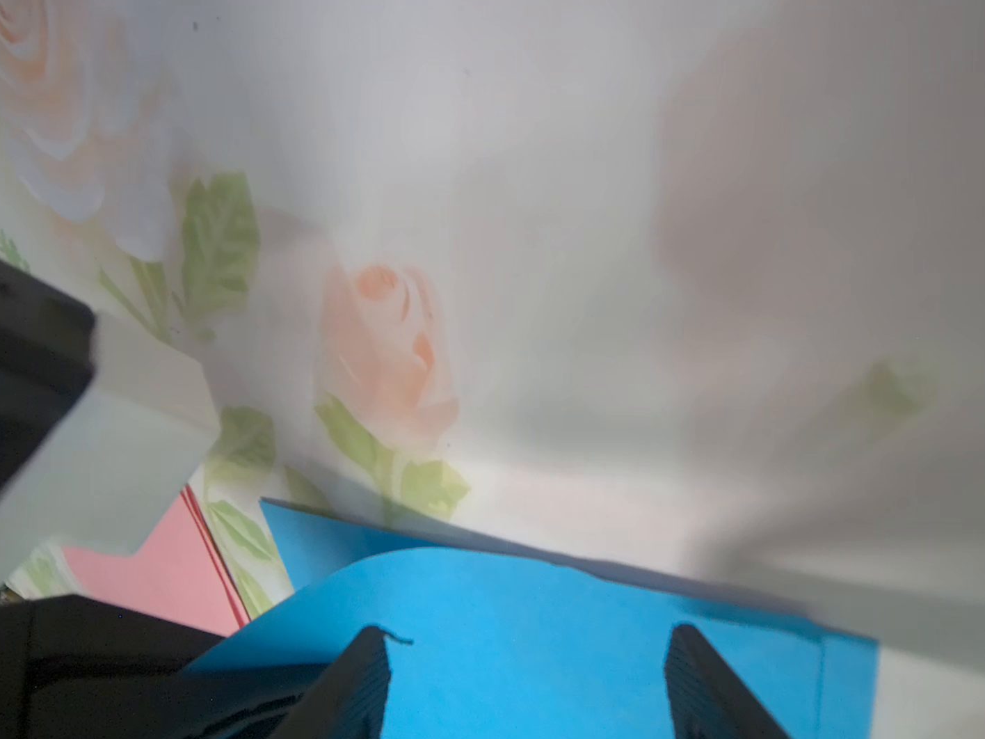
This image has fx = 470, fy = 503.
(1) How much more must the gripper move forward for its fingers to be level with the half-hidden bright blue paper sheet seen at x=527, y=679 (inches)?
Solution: 1.0
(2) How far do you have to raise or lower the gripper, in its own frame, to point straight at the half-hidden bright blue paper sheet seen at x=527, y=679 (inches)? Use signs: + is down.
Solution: 2.1
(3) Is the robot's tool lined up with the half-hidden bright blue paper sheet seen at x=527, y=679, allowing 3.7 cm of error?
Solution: No
